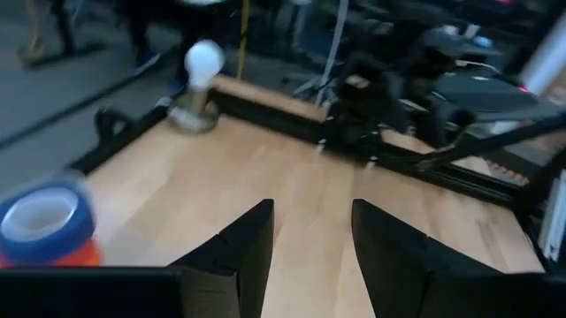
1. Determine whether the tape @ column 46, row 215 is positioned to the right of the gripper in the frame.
no
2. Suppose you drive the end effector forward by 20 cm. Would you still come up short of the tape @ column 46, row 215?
no
